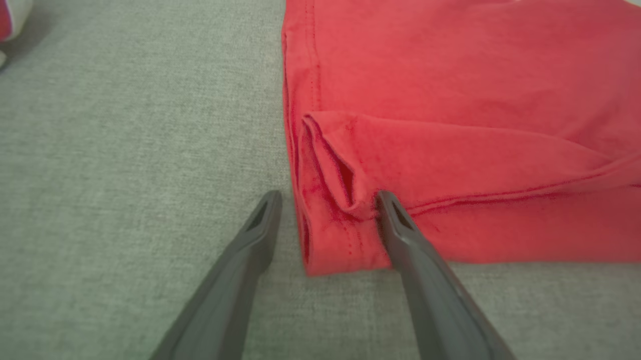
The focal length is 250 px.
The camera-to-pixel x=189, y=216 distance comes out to 9.2 centimeters.
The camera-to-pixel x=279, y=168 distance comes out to 10.4 centimeters.
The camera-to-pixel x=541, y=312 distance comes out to 9.2 centimeters.
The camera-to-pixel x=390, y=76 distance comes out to 13.7 centimeters.
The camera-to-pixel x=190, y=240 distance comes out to 8.9 centimeters.
